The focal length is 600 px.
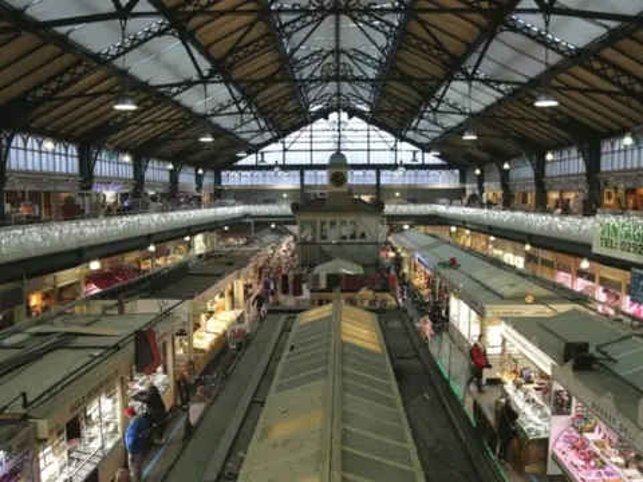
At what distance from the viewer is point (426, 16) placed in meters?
22.9

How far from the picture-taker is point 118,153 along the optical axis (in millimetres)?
35374

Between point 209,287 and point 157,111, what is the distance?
18.6 m

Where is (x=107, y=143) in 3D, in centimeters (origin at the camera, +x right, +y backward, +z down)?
(-1172, -3334, -533)

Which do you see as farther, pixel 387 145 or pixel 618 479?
pixel 387 145

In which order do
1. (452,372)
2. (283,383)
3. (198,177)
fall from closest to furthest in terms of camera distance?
1. (283,383)
2. (452,372)
3. (198,177)

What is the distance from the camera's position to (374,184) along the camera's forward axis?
54641mm

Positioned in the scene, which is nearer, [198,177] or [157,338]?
[157,338]

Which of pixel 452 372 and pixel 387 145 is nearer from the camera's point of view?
pixel 452 372

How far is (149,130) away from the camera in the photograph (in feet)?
117

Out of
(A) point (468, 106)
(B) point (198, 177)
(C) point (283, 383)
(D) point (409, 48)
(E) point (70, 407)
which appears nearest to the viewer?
(C) point (283, 383)

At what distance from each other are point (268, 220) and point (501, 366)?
117 feet

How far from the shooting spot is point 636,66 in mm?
19258

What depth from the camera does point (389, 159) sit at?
54056mm

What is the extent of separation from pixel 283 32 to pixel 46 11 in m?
11.6

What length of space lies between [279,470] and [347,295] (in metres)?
10.8

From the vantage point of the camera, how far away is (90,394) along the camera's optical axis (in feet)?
25.7

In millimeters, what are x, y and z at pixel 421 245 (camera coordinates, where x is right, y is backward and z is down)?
(4403, -26519, 206)

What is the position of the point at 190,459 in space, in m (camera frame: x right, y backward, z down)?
(-1.03, -4.77, 1.72)

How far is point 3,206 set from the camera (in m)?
22.7

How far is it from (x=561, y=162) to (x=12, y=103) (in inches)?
1109

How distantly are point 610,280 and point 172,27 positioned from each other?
51.0ft

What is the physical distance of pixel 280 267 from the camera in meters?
31.6
